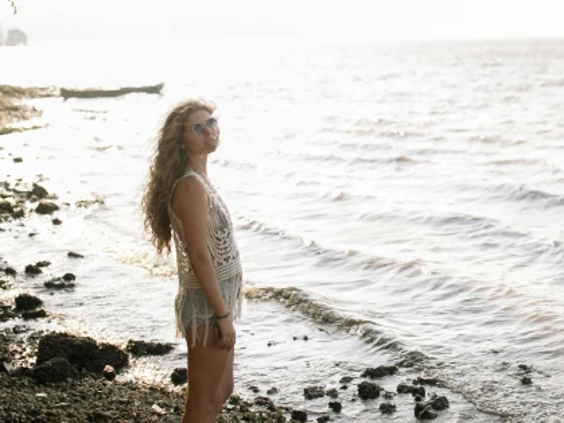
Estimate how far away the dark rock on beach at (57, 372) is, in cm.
582.8
